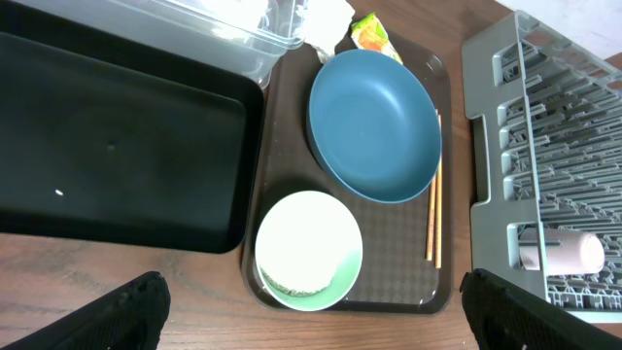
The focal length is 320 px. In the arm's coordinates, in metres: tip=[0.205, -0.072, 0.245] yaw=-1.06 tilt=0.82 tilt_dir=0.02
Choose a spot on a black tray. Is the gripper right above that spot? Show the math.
Black tray: pixel (130, 122)
Going straight down, the gripper lands at: (198, 262)
Offset right in the picture ≈ -0.078 m
Offset up in the picture ≈ 0.135 m
Picture right, in the arm's axes = (cos(yaw), sin(yaw)) = (cos(-1.06), sin(-1.06)) = (0.489, -0.872)
Picture up, in the arm's axes = (-sin(yaw), cos(yaw)) = (0.872, 0.489)
Move = offset right * picture right + offset up * picture up = -0.078 * (0.489, -0.872) + 0.135 * (0.872, 0.489) = (0.080, 0.134) m
Goal = tip + move = (0.205, -0.072) + (0.080, 0.134) = (0.285, 0.062) m
Distance to move = sqrt(0.080^2 + 0.134^2) = 0.156 m
Lined up (within 0.02 m)? 0.156 >= 0.02, so no
